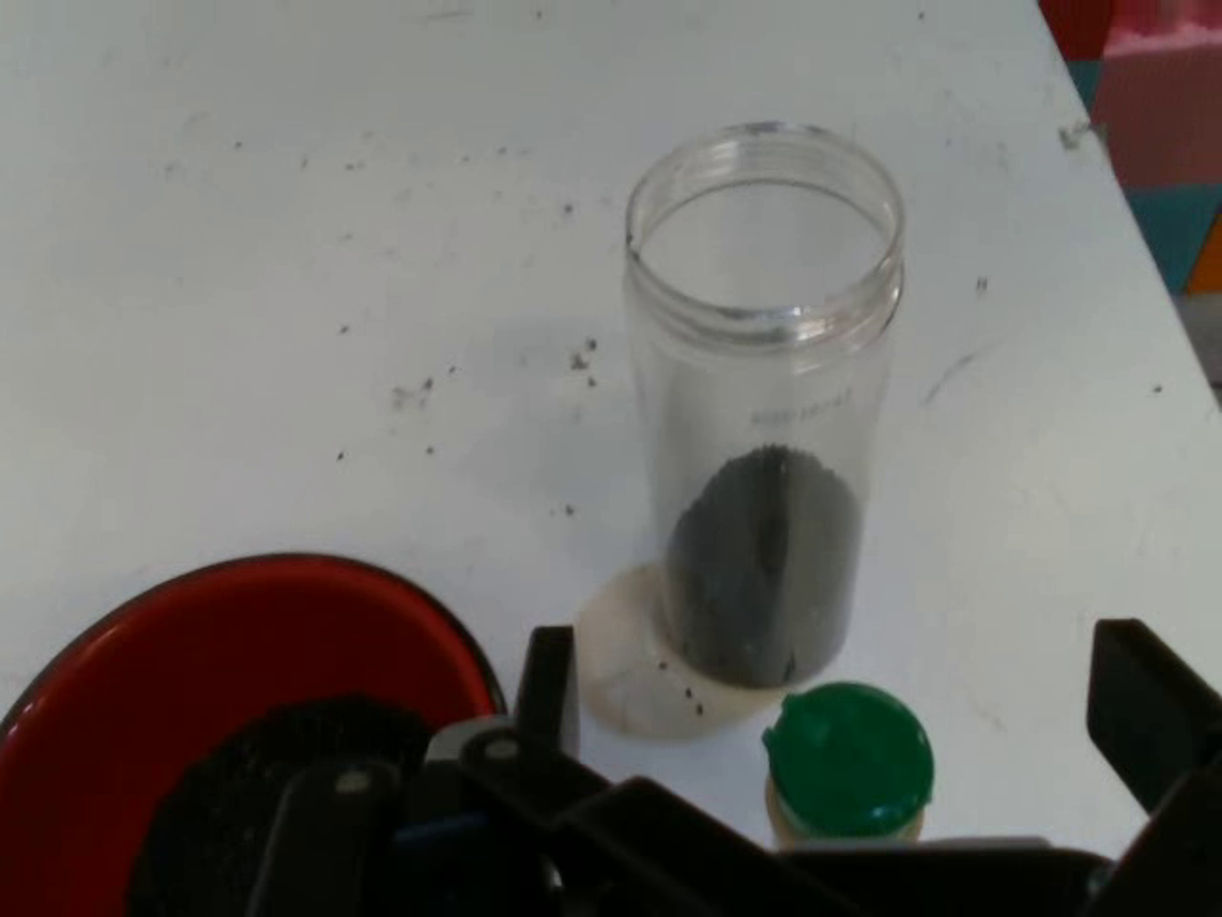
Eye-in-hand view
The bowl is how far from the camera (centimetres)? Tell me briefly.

Somewhere near 35.6 centimetres.

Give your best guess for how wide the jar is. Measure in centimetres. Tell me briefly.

Approximately 6.0 centimetres.

